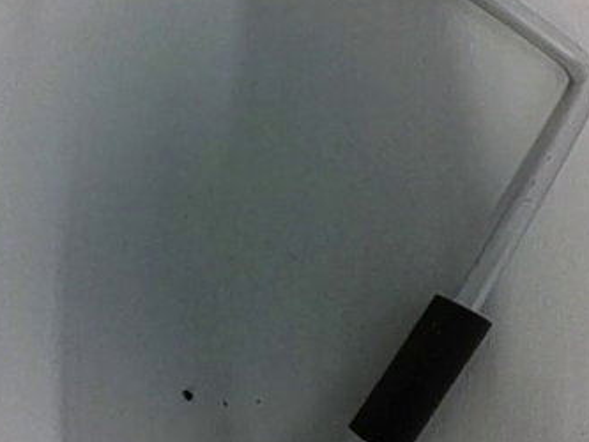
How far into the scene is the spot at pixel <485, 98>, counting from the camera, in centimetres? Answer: 10.4 cm
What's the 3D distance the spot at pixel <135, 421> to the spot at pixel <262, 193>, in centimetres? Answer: 4.8 cm
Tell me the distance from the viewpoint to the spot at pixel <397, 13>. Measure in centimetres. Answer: 10.8 cm
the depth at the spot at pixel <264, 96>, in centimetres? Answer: 11.0 cm
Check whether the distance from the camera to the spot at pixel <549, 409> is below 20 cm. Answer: Yes
